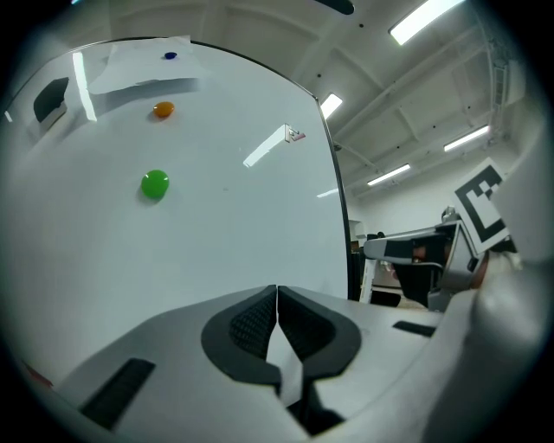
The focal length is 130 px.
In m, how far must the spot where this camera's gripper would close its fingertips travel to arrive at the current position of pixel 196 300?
0.100

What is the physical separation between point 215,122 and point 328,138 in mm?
330

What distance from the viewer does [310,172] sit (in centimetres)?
25.6

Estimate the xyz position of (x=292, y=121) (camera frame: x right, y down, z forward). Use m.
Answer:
(0.037, -0.237, 0.265)

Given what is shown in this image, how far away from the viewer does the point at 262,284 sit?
0.523 ft

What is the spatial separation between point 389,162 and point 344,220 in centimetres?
447.7

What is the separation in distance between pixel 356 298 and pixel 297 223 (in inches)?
9.47

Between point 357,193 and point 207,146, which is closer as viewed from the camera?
point 207,146

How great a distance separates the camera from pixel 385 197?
3.855 metres

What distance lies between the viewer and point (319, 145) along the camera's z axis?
306 millimetres

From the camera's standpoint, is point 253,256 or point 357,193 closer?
point 253,256

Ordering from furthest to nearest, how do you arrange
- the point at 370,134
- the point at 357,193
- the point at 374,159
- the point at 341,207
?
the point at 357,193 > the point at 374,159 > the point at 370,134 > the point at 341,207

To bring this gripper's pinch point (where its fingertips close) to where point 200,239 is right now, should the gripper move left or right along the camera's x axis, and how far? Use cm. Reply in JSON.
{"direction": "left", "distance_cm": 9.1}

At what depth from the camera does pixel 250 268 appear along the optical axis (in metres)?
0.155

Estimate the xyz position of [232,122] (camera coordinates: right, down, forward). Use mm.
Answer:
(-72, -162, 178)

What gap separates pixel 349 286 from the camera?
26.0 cm

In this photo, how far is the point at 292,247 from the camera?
0.196m

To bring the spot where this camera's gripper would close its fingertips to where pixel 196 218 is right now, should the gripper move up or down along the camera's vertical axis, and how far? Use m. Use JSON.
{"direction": "up", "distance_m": 0.056}

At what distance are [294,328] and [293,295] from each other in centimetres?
2.5

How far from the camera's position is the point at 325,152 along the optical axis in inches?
12.43

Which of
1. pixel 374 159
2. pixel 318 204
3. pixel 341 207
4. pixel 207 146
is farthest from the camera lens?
pixel 374 159

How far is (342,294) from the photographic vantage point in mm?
246

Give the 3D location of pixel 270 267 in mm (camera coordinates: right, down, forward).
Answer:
(-8, 63, 170)

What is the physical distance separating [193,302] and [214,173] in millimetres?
153

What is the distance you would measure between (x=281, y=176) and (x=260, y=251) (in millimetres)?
127

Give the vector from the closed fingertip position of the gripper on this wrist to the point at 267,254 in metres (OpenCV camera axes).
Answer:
(-0.021, -0.008, 0.061)

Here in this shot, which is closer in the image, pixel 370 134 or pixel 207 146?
pixel 207 146
